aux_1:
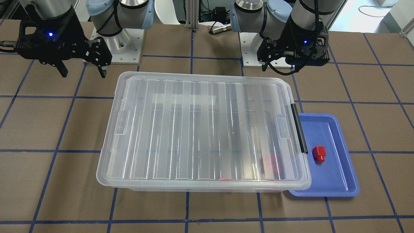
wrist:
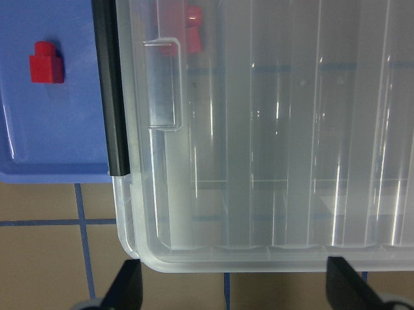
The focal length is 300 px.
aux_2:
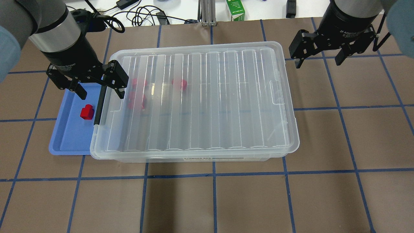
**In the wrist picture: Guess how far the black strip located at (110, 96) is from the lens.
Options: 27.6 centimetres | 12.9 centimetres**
27.6 centimetres

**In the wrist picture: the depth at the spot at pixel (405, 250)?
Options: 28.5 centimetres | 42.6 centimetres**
28.5 centimetres

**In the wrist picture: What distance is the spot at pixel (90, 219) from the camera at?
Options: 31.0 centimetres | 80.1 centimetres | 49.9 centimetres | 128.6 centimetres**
49.9 centimetres

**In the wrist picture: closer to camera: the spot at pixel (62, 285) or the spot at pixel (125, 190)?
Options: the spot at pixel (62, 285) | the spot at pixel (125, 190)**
the spot at pixel (125, 190)

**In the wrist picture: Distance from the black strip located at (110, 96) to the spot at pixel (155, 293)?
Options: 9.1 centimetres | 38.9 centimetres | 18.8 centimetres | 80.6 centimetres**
38.9 centimetres

